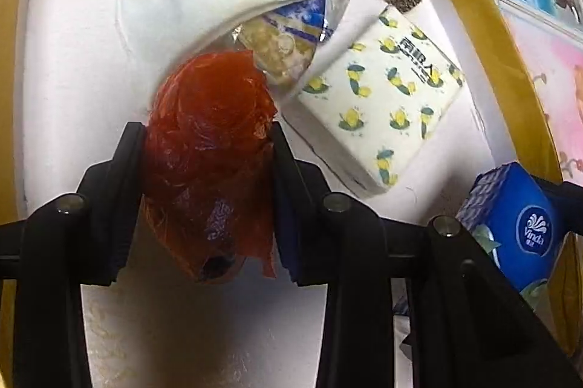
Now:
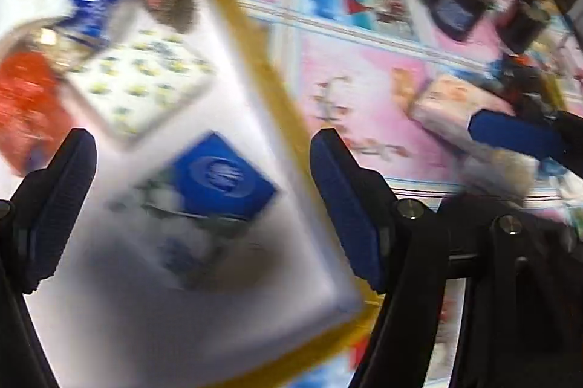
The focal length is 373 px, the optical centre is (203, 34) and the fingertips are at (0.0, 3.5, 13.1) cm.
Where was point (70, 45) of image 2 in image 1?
[290, 44]
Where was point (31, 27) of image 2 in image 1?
[247, 16]
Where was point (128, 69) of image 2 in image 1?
[380, 86]
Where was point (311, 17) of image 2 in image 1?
out of view
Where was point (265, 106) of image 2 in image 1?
[505, 124]
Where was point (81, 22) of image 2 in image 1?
[305, 4]
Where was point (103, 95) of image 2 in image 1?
[356, 129]
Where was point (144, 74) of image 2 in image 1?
[401, 92]
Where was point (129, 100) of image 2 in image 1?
[390, 135]
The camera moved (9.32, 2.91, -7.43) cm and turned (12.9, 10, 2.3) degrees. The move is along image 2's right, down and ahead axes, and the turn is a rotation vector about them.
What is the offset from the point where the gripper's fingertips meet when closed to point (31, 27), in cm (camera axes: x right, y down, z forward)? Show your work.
Same point in image 1: (247, 16)
Lens distortion: too large to triangulate
Depth ≈ 20.8 cm
Right of the camera ≈ -10.4 cm
Down from the camera ≈ -0.4 cm
From the fingertips = (right, down, depth) - fingertips = (-10.4, -0.4, 20.8) - (0.0, 3.5, 13.1) = (-10.4, -3.9, 7.7) cm
Between the fingers? no
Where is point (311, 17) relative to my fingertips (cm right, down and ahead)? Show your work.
Same point in image 1: out of view, so can't triangulate
Depth ≈ 32.3 cm
Right of the camera ≈ 9.6 cm
Down from the camera ≈ -1.5 cm
From the fingertips = (right, down, depth) - fingertips = (9.6, -1.5, 32.3) - (0.0, 3.5, 13.1) = (9.6, -5.0, 19.2) cm
Between the fingers? no
